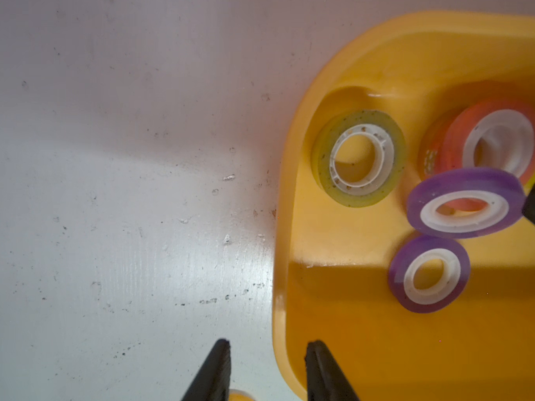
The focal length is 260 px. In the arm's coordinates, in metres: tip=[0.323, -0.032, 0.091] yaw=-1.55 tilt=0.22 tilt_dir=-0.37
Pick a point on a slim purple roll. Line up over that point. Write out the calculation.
Slim purple roll: at (486, 184)
Going straight down, the gripper lands at: (255, 256)
Offset right in the picture ~ 0.120 m
Offset up in the picture ~ 0.048 m
Picture right, in the arm's axes = (cos(yaw), sin(yaw)) = (cos(-1.55), sin(-1.55)) = (0.021, -1.000)
Picture up, in the arm's axes = (-sin(yaw), cos(yaw)) = (1.000, 0.021)
Move = offset right * picture right + offset up * picture up = 0.120 * (0.021, -1.000) + 0.048 * (1.000, 0.021) = (0.051, -0.119) m
Target = tip + move = (0.323, -0.032) + (0.051, -0.119) = (0.374, -0.151) m
Length of the move = sqrt(0.051**2 + (-0.119)**2) = 0.129 m
Lined up before moving (within 0.02 m)? 0.129 >= 0.02, so no
